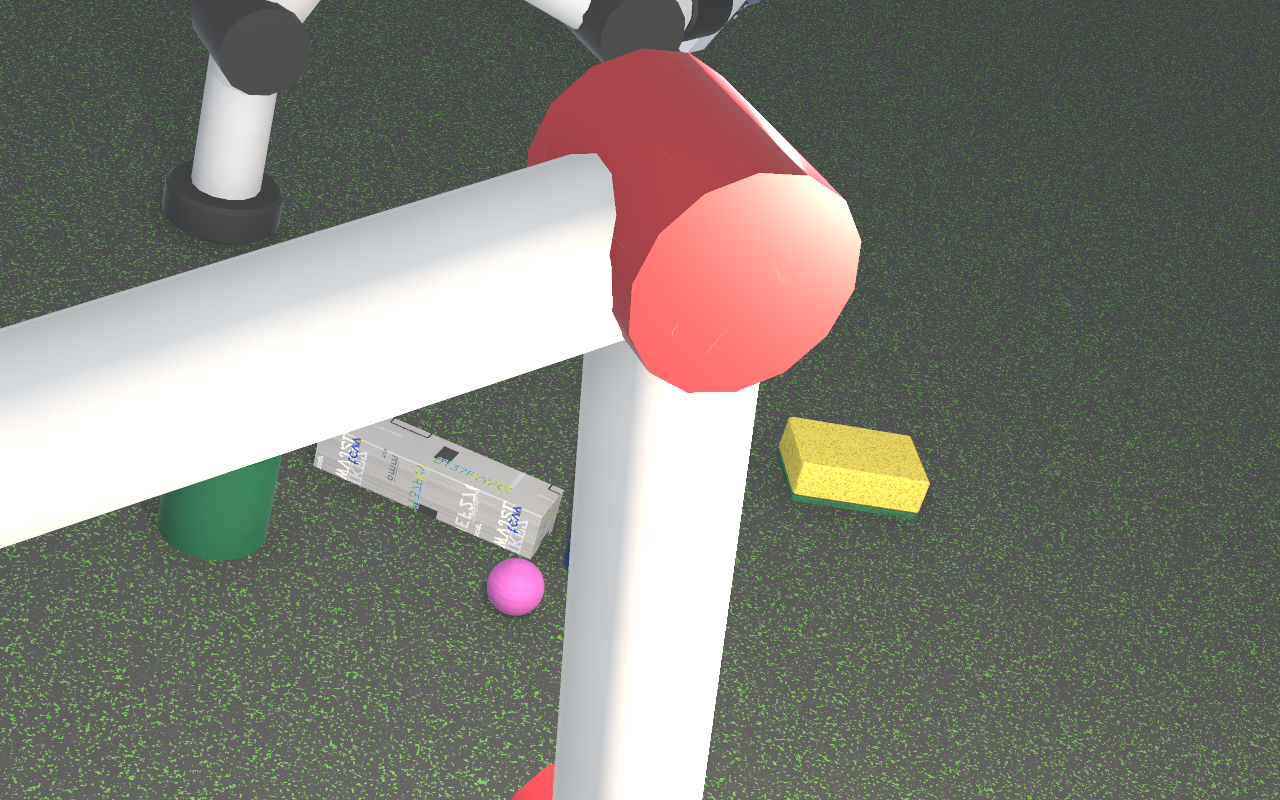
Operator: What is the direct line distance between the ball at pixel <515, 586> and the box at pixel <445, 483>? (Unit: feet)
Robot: 0.4 ft.
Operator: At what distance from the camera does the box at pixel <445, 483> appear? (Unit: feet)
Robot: 4.5 ft.
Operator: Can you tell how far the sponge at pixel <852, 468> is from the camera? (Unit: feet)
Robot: 5.0 ft.
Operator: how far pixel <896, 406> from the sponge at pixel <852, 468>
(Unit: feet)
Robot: 0.7 ft.
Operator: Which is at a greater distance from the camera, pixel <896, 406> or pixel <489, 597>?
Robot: Pixel <896, 406>.
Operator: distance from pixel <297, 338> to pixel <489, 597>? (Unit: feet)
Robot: 2.4 ft.
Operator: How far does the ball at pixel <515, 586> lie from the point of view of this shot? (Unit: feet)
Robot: 4.2 ft.
